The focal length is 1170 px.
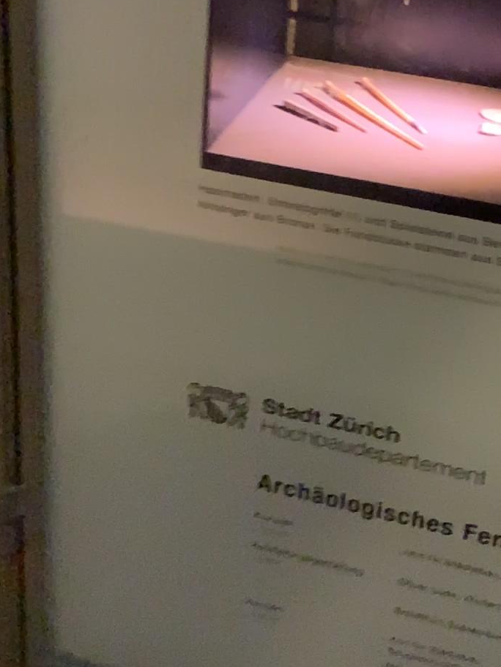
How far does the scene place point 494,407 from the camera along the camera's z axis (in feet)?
2.31

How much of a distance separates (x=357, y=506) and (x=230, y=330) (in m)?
0.14

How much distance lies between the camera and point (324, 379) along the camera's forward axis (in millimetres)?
728

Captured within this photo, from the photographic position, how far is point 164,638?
89 cm

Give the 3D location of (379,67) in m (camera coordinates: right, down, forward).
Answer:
(0.10, -0.20, 0.86)

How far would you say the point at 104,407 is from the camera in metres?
0.79

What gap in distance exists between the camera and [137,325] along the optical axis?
75cm

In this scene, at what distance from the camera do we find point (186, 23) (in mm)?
624

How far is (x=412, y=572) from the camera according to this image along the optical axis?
0.79 meters

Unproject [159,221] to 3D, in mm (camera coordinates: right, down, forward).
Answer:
(-55, -68, 705)

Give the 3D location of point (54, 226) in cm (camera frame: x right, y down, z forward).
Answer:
(-12, -7, 72)

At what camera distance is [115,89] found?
2.18 feet

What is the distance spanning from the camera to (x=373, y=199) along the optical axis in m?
0.68
